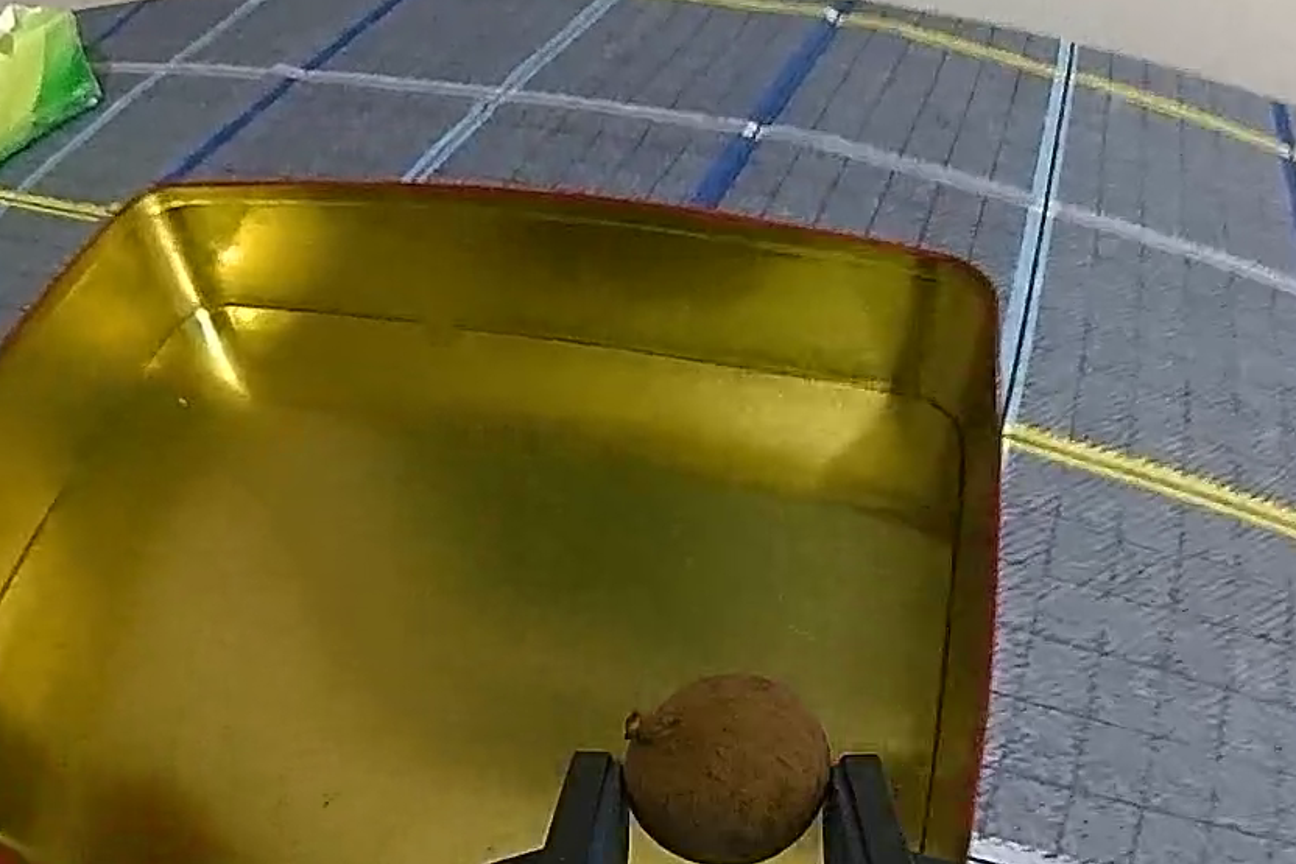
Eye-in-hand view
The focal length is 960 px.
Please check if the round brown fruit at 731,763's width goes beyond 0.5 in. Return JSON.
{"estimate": true}
